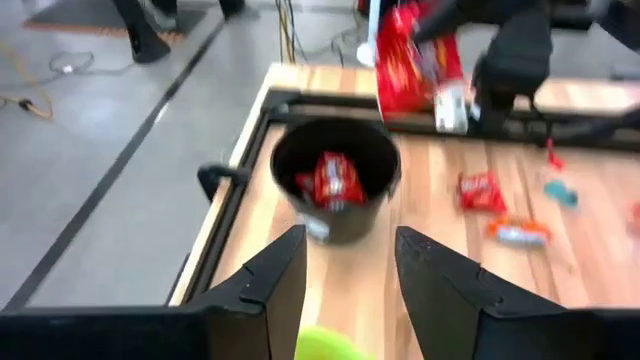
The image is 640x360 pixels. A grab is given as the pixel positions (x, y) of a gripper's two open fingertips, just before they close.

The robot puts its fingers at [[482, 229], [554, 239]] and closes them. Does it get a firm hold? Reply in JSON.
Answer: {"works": true}

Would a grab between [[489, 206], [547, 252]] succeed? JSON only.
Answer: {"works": false, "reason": "slips"}

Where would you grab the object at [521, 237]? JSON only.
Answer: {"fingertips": [[513, 212], [521, 251]]}

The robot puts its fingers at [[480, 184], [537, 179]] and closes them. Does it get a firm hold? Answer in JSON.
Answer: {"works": false, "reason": "finger_hits_object"}

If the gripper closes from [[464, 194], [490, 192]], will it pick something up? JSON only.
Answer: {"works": false, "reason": "too_narrow"}

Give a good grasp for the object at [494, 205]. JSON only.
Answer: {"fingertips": [[449, 192], [505, 191]]}

